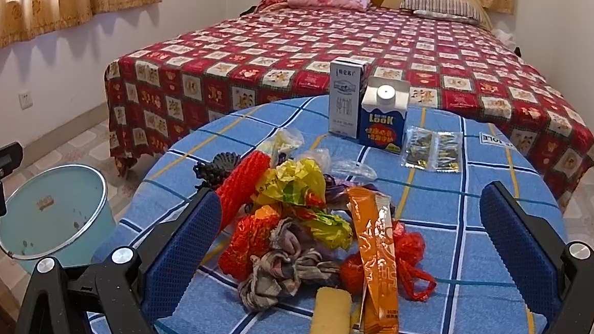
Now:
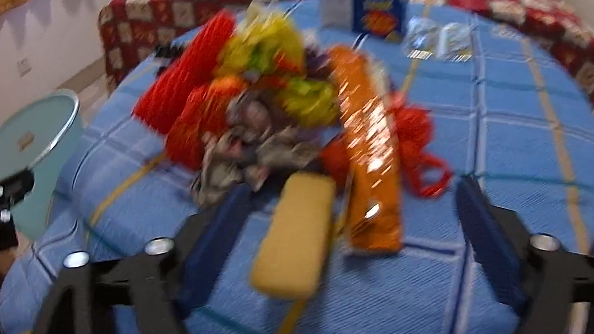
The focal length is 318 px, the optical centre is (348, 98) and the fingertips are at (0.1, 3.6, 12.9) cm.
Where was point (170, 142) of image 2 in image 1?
[223, 261]
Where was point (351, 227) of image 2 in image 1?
[365, 326]
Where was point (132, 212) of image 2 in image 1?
[189, 308]
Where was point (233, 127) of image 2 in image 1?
[274, 251]
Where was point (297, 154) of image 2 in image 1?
[321, 269]
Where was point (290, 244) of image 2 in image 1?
out of view
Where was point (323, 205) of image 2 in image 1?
[345, 313]
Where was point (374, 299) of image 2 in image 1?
out of view
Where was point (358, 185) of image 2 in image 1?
[370, 300]
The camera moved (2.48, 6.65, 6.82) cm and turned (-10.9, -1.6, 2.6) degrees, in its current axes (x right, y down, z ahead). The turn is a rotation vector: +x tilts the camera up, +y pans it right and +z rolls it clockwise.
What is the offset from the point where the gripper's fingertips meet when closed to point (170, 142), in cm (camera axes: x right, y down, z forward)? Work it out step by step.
In image 1: (223, 261)
Lens distortion: large, but it mostly cancels out here
Corrected for the turn = (223, 261) rotated by (10.9, 1.6, -2.6) degrees = (248, 194)
Parallax in x = 248 - 170 = 78 px
Pixels from centre = 248 - 348 = -100 px
Depth = (focal length * move right - pixels from centre * move ahead) / parallax = (318 * 2.48 - (-100) * 6.82) / 78 = (788.64 - (-682)) / 78 = 1470.64 / 78 = 18.9 cm
Right of the camera ~ -12.1 cm
Down from the camera ~ 3.0 cm
From the fingertips = (right, down, depth) - fingertips = (-12.1, 3.0, 18.9) - (0.1, 3.6, 12.9) = (-12.2, -0.6, 6.0) cm
Between the fingers? no
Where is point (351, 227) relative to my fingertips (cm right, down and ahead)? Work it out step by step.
In image 1: (365, 326)
Lens distortion: too large to triangulate
Depth ~ 15.3 cm
Right of the camera ~ 0.2 cm
Down from the camera ~ 6.6 cm
From the fingertips = (right, down, depth) - fingertips = (0.2, 6.6, 15.3) - (0.1, 3.6, 12.9) = (0.1, 3.0, 2.4) cm
Between the fingers? no
